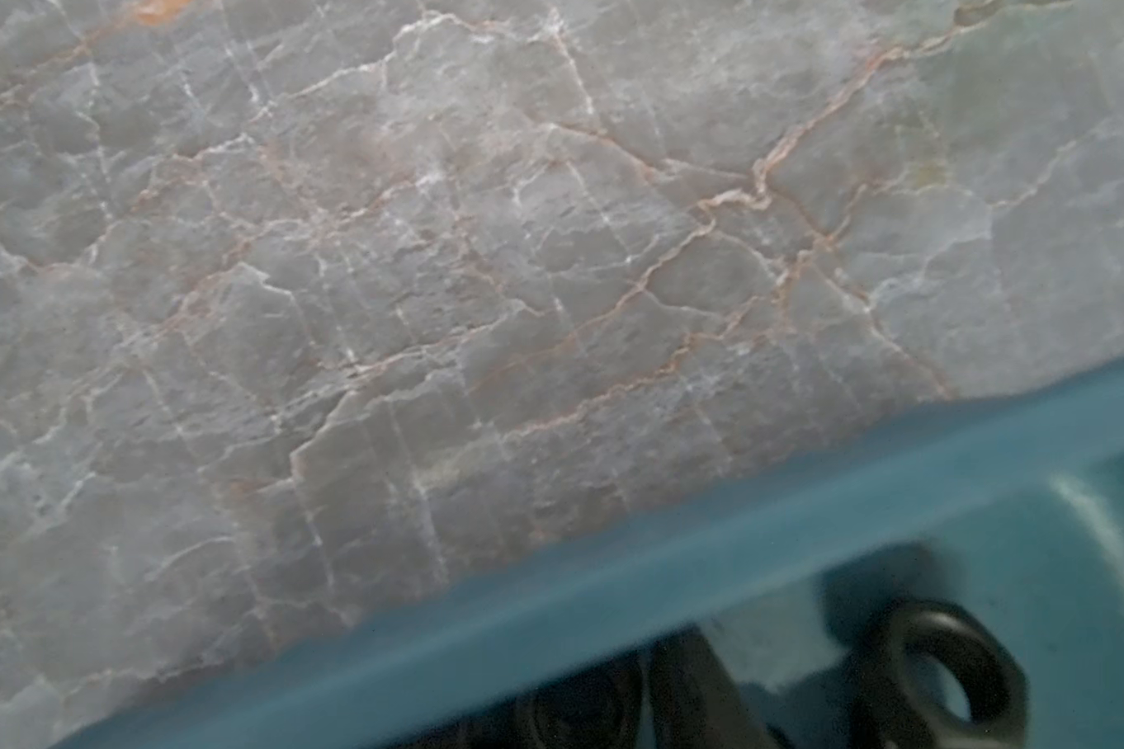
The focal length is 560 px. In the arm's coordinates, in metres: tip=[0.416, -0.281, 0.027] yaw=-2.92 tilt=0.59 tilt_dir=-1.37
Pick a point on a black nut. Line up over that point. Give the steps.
Black nut: at (941, 743)
Spot straight below the gripper: (553, 621)
Error right in the picture ≈ 0.057 m
Error up in the picture ≈ -0.009 m
Picture right, in the arm's axes = (cos(yaw), sin(yaw)) = (cos(-2.92), sin(-2.92)) = (-0.976, -0.220)
Picture up, in the arm's axes = (-sin(yaw), cos(yaw)) = (0.220, -0.976)
Move = error right × picture right + error up × picture up = 0.057 × (-0.976, -0.220) + (-0.009) × (0.220, -0.976) = (-0.058, -0.004) m
Goal = tip + move = (0.416, -0.281) + (-0.058, -0.004) = (0.358, -0.285) m
Distance to move = √((-0.058)² + (-0.004)²) = 0.058 m
Lined up to begin with (within 0.02 m)? 0.058 ≥ 0.02, so no
